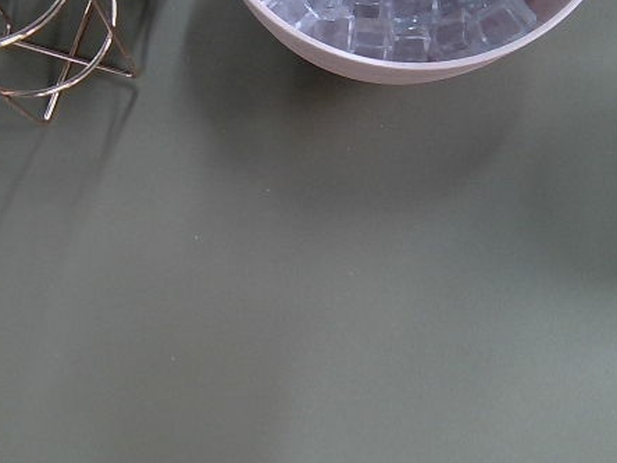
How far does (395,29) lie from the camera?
32.7 cm

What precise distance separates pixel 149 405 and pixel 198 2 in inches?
9.39

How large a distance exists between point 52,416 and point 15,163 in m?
0.146

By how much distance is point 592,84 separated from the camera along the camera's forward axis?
0.386 meters

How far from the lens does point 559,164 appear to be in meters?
0.379

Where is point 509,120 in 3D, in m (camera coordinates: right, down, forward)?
(0.117, -0.065, 0.381)

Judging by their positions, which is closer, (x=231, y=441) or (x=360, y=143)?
(x=231, y=441)

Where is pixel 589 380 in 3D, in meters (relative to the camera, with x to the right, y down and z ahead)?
(0.153, 0.081, 0.364)

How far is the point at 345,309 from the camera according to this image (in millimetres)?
364

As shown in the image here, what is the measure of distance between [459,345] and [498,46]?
0.161m

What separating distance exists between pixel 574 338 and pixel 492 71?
6.28 inches

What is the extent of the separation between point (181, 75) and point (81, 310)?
0.149 m

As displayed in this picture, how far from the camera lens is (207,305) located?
361 millimetres

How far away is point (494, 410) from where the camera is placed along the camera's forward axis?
36.0cm

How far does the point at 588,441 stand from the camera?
1.180 feet

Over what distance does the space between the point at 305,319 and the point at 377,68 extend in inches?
5.77

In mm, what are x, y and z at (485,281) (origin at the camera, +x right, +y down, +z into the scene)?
(99, 28, 368)

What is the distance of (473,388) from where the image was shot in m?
0.361

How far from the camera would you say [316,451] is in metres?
0.354
